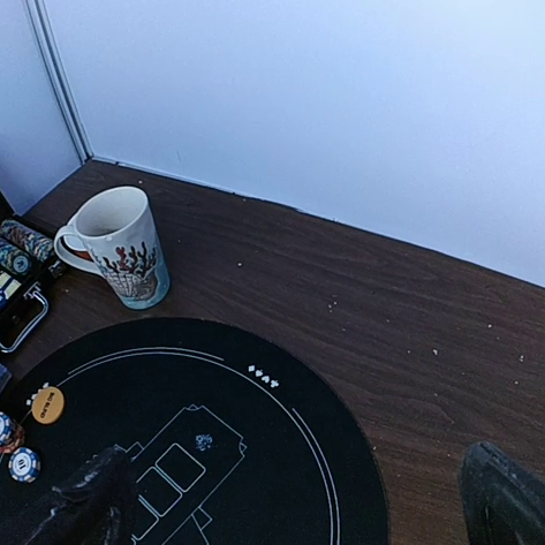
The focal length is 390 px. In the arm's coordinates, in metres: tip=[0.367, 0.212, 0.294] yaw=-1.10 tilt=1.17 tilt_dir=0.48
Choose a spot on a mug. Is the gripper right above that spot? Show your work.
Mug: pixel (131, 248)
Going straight down, the gripper lands at: (311, 540)
Error right in the image ≈ -0.188 m
Error up in the image ≈ 0.275 m
Image right, in the arm's axes = (cos(yaw), sin(yaw)) = (cos(-1.10), sin(-1.10)) = (0.454, -0.891)
Image up, in the arm's axes = (-sin(yaw), cos(yaw)) = (0.891, 0.454)
Move = error right × image right + error up × image up = -0.188 × (0.454, -0.891) + 0.275 × (0.891, 0.454) = (0.160, 0.292) m
Goal = tip + move = (0.367, 0.212) + (0.160, 0.292) = (0.527, 0.504) m
Distance to move = √(0.160² + 0.292²) = 0.333 m
Lined up (within 0.02 m)? 0.333 ≥ 0.02, so no
